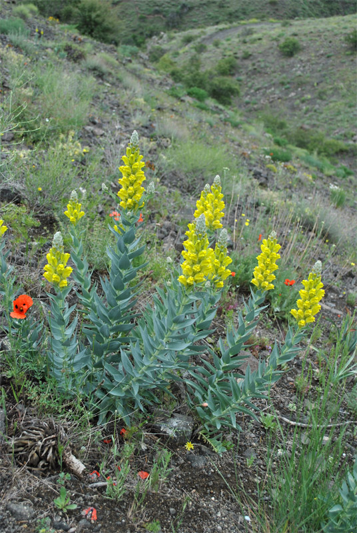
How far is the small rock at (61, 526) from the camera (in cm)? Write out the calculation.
Edges: (52, 524), (69, 527)
Actual size ≈ 7.9 cm
Size in pixels = √((69 − 52)² + (527 − 524)²) = 17 px
Focal length ≈ 360 px
Depth = focal length × actual size / size in pixels = 360 × 7.9 / 17 = 167.3 cm
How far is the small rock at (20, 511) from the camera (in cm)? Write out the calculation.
Edges: (7, 510), (34, 511)
Actual size ≈ 11.9 cm
Size in pixels = √((34 − 7)² + (511 − 510)²) = 27 px
Depth = focal length × actual size / size in pixels = 360 × 11.9 / 27 = 158.7 cm
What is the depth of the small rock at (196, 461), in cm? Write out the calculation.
Edges: (187, 460), (207, 460)
Actual size ≈ 11.6 cm
Size in pixels = 207 − 187 = 20 px
Depth = focal length × actual size / size in pixels = 360 × 11.6 / 20 = 208.8 cm
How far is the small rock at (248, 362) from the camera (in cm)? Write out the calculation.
Edges: (244, 350), (244, 373)
Actual size ≈ 19.3 cm
Size in pixels = 373 − 350 = 23 px
Depth = focal length × actual size / size in pixels = 360 × 19.3 / 23 = 302.1 cm
